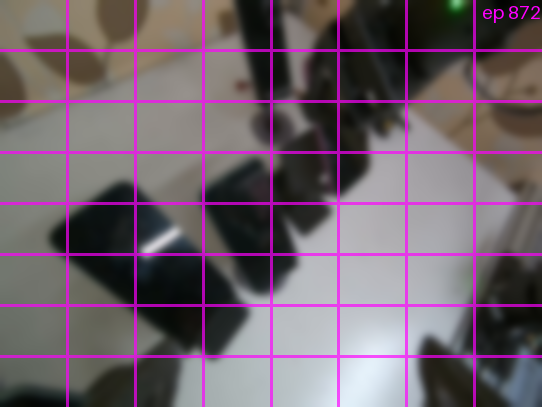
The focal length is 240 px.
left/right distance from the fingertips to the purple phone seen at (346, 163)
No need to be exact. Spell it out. right: six centimetres
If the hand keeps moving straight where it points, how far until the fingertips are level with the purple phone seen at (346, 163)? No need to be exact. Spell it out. twenty-one centimetres
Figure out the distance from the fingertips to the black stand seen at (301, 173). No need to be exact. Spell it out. twenty-five centimetres
